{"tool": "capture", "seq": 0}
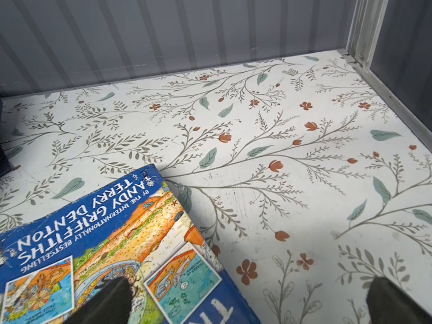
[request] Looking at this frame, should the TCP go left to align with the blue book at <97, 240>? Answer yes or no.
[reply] yes
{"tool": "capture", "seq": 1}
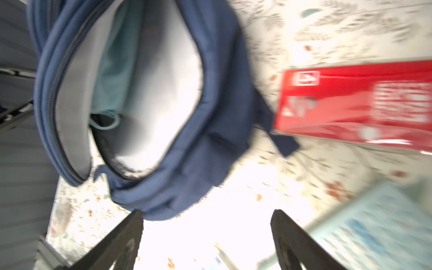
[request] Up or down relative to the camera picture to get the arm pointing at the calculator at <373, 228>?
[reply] down
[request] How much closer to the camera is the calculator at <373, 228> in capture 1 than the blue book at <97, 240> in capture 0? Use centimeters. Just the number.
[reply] 5.6
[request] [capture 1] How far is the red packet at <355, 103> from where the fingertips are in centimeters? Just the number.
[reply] 18.0
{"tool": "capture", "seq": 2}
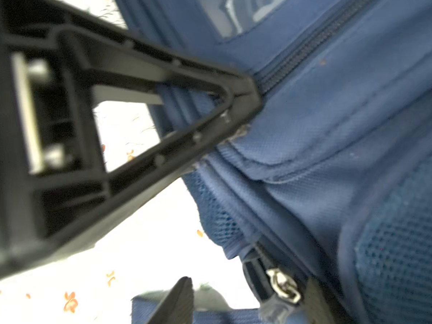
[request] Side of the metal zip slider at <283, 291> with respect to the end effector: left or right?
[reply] right
